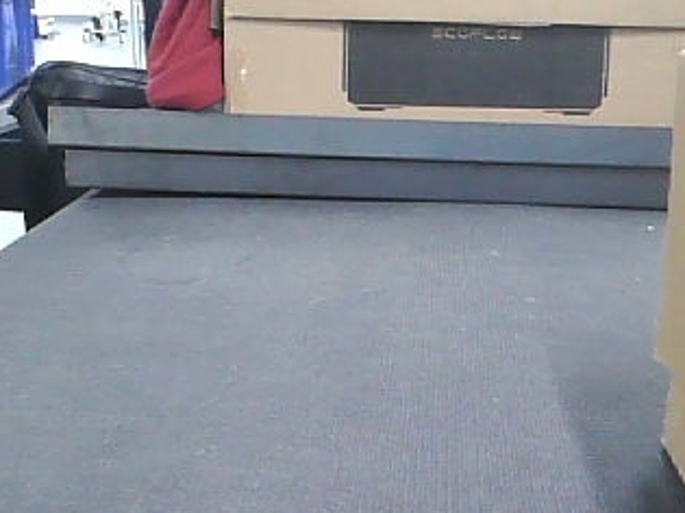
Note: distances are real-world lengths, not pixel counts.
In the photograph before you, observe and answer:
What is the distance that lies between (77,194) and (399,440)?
89.2 cm

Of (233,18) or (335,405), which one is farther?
(233,18)

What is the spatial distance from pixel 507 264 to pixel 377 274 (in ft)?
0.349

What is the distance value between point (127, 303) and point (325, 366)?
0.552 ft

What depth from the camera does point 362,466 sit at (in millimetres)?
489

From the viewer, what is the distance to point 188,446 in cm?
50.5

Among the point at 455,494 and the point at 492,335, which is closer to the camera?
the point at 455,494

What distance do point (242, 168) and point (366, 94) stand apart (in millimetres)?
132

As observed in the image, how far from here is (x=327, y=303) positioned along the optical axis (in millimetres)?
711

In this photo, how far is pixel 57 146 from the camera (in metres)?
0.987

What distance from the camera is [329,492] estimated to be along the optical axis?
1.527 ft

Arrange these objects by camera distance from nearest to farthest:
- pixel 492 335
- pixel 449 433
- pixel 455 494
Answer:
pixel 455 494
pixel 449 433
pixel 492 335

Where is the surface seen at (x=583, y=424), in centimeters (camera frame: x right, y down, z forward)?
(12.1, 8.5, 53.8)

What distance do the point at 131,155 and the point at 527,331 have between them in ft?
1.535

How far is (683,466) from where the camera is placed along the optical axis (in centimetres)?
47.7

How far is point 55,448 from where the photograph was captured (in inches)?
19.70

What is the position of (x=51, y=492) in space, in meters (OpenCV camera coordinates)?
(-0.125, 0.102, 0.462)

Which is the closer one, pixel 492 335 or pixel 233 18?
pixel 492 335

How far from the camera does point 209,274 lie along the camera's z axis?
769 mm

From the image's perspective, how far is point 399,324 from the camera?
0.675 m

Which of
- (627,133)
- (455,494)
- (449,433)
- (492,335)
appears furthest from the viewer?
(627,133)

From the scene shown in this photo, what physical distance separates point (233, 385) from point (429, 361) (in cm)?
11.5

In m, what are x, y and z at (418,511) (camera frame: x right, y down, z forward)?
(0.032, 0.108, 0.452)
